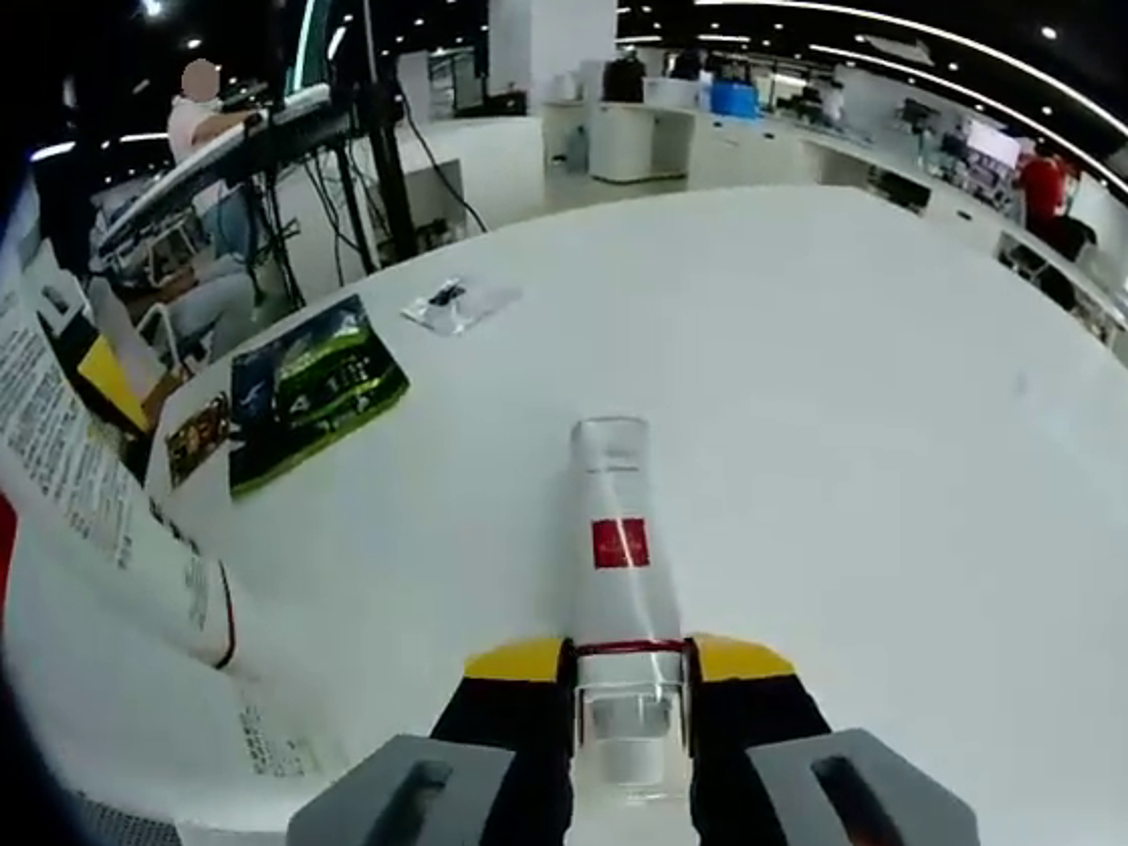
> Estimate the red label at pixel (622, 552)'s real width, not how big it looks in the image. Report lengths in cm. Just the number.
1.5
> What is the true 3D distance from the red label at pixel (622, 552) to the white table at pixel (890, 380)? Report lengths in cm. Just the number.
20.5
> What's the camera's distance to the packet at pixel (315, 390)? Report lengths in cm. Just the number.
19.6
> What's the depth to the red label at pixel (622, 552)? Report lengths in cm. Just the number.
11.4
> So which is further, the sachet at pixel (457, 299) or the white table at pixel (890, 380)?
sachet
